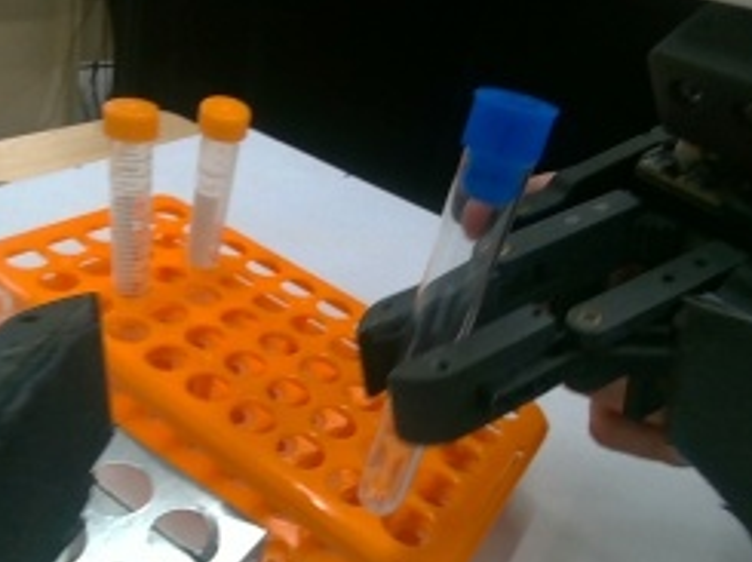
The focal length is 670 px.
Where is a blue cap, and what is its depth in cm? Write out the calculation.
Pixel: (511, 118)
Edges: (479, 199), (520, 93)
Apparent span = sqrt((520 - 479)^2 + (199 - 93)^2) = 114 px
True span: about 2.2 cm
Distance = focal length * true span / apparent span = 670 * 2.2 / 114 = 12.9 cm
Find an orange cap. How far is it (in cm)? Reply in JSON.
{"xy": [222, 112], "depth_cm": 27.7}
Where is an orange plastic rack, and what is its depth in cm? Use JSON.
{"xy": [240, 400], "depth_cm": 25.4}
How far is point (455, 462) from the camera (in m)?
0.26
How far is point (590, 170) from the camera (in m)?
0.19
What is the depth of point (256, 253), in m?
0.35
